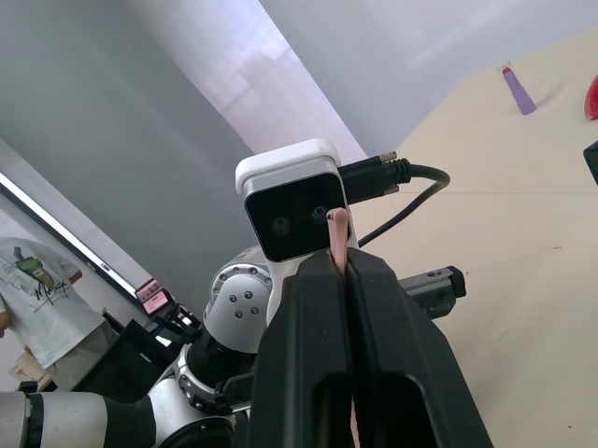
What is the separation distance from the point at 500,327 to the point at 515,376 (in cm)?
4.4

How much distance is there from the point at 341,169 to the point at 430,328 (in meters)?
0.118

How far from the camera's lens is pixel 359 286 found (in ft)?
0.239

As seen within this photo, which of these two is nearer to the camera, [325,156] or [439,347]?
[439,347]

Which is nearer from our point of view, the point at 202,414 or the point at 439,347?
the point at 439,347

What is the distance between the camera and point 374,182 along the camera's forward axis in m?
0.175

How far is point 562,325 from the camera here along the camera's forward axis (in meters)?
0.260

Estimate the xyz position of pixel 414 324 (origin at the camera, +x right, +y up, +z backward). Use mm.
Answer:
(21, -18, -66)

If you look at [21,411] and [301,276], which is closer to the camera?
[301,276]

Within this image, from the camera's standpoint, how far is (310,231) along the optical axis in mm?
167

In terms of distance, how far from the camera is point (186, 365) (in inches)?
11.59

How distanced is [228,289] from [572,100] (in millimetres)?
497

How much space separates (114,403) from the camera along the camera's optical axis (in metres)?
0.290

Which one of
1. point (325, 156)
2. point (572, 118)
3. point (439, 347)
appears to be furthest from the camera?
point (572, 118)

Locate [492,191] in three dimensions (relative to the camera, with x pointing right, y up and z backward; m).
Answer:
(0.234, 0.039, -0.439)

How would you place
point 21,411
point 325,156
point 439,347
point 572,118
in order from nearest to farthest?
point 439,347
point 325,156
point 21,411
point 572,118

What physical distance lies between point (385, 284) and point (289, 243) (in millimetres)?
100

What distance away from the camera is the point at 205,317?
0.283 metres

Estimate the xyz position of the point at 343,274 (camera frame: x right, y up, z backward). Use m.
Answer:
(0.010, -0.011, -0.082)

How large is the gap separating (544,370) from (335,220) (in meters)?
0.240

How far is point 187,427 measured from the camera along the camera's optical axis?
0.283 metres

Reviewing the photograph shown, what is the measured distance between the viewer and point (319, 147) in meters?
0.161
